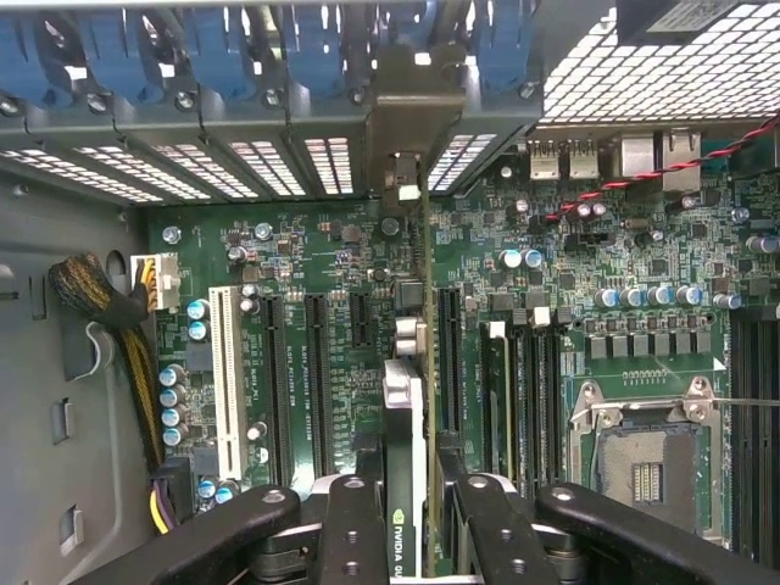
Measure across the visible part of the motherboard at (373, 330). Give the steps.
Actual size: about 28.9 cm
Opposite edges: (157, 315), (757, 357)
Apparent size = sqrt((757 - 157)^2 + (357 - 315)^2) = 601 px
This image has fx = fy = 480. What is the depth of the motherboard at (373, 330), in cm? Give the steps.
Distance from the camera = focal length * actual size / apparent size = 480 * 28.9 / 601 = 23.1 cm
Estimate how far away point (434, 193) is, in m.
0.217
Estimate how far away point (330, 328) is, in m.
0.224
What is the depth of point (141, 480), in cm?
21.5
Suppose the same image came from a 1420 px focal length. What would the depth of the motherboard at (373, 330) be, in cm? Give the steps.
Distance from the camera = focal length * actual size / apparent size = 1420 * 28.9 / 601 = 68.3 cm
